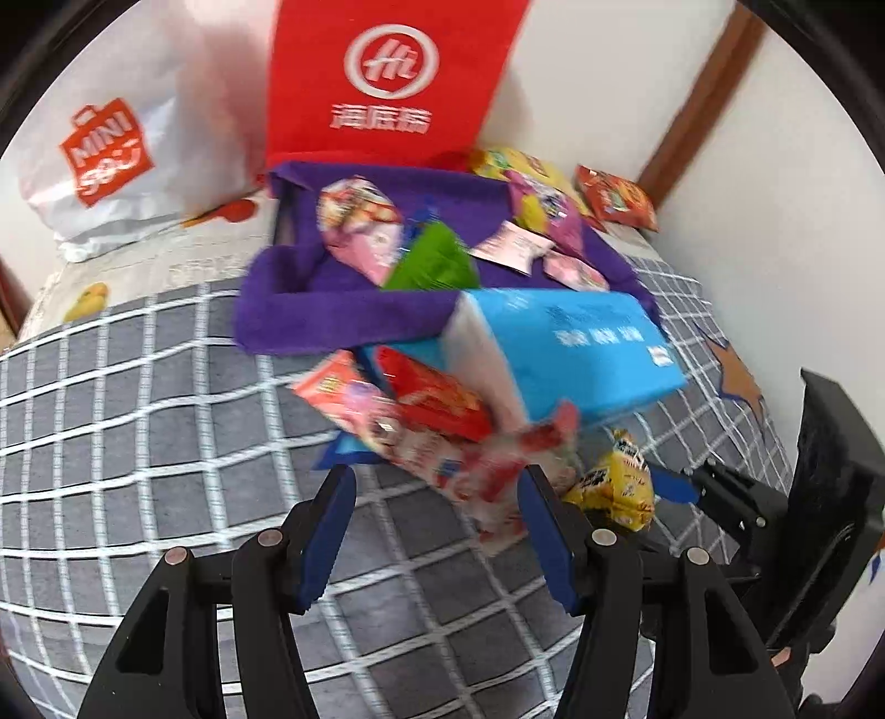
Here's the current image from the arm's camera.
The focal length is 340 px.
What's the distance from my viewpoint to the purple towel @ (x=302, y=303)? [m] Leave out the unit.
0.174
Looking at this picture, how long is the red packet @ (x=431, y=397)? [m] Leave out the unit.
0.062
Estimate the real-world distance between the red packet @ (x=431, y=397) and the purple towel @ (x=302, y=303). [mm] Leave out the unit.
90
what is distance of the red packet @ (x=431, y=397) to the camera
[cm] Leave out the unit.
15.1
